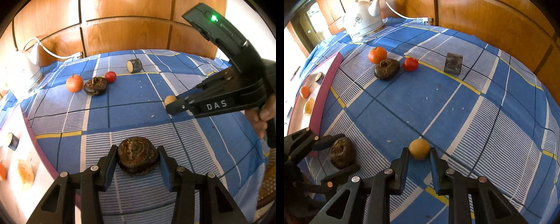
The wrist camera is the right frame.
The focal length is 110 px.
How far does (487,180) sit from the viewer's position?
0.198 feet

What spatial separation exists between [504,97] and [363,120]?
9.42 inches

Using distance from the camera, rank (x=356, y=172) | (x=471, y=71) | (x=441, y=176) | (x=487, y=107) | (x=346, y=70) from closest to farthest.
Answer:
(x=441, y=176), (x=356, y=172), (x=487, y=107), (x=471, y=71), (x=346, y=70)

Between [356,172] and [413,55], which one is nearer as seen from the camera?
[356,172]

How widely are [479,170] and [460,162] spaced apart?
29 millimetres

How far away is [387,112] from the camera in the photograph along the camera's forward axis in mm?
151

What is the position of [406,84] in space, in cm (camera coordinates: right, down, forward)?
(-2.5, -4.5, 17.2)

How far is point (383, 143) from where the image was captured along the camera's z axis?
0.131 meters

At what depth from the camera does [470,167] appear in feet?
0.362

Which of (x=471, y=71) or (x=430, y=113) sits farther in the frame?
(x=471, y=71)

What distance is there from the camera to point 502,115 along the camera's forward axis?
13.8 cm

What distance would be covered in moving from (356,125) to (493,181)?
21.2cm

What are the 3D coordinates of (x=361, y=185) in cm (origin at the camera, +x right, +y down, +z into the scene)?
(-4.4, 5.2, 5.6)

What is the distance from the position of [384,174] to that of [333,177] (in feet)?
0.261

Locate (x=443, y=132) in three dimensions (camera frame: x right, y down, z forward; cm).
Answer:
(2.7, 2.6, 13.4)

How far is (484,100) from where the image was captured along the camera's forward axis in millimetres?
151

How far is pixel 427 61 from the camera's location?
19.6cm

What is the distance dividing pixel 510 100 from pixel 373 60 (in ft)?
0.885

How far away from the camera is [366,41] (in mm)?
264

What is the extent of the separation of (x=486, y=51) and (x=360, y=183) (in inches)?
13.05

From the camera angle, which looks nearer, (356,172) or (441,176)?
(441,176)

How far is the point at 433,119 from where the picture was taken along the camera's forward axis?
14.3 cm

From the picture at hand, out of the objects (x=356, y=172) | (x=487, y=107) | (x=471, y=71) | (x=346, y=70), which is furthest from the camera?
(x=346, y=70)
